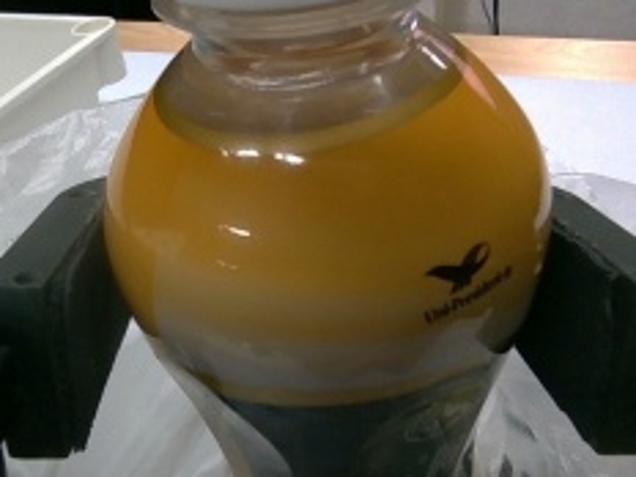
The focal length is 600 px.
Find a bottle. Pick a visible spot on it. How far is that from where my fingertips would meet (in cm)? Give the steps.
Where the fingertips would meet: at (325, 245), depth ≈ 11.2 cm
Bottle: at (330, 182), depth ≈ 6.6 cm
Ahead = object depth − fingertip depth = 6.6 − 11.2 = -4.6 cm
Right of the fingertips ≈ -0.3 cm
Down from the fingertips ≈ -1.0 cm
Total distance = √(ahead² + right² + down²) = √((-4.6)² + (-0.3)² + (-1.0)²) = 4.7 cm
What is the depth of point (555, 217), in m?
0.090
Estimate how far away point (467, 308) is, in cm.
6.9
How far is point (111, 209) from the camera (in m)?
0.083
